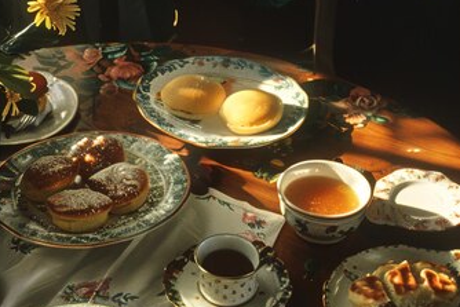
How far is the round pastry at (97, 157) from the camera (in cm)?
138.4
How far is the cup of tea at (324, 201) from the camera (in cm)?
132.9
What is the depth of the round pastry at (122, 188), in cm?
131.1
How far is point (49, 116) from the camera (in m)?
1.534
